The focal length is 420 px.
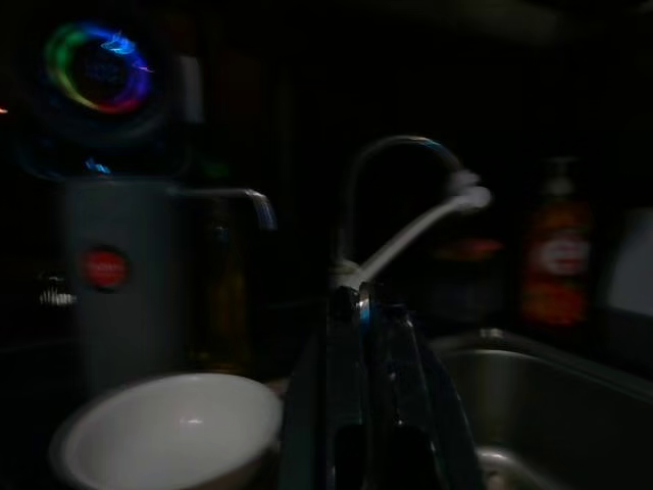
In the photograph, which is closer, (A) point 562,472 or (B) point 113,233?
(B) point 113,233

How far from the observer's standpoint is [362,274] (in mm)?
587

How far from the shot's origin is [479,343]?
66.5 centimetres

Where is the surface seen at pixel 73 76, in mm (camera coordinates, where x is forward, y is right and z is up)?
(384, -236, 154)

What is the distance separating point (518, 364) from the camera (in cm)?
64.5

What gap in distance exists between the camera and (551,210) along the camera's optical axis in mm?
738

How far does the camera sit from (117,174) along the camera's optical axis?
0.404 meters

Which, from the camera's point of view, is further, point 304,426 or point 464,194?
point 464,194

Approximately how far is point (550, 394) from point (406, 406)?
661 millimetres

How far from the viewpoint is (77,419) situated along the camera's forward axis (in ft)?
1.081

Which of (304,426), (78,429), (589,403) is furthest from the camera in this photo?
(589,403)

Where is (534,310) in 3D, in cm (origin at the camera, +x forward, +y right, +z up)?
(74.6, 36.4, -12.1)

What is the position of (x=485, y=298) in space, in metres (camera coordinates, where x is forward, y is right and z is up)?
(0.681, 0.252, -0.090)

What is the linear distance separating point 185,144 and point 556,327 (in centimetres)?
66.5

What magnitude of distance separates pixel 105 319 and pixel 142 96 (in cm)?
22.2

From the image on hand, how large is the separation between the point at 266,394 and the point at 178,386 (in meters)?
0.088

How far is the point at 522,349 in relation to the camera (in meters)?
0.663

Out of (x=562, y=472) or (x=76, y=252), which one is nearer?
(x=76, y=252)

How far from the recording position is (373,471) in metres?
0.064

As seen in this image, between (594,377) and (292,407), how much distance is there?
658 millimetres

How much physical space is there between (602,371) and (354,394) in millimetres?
639

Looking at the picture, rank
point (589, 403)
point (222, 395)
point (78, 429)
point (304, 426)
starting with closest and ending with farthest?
1. point (304, 426)
2. point (78, 429)
3. point (222, 395)
4. point (589, 403)

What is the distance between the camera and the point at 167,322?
42.6cm
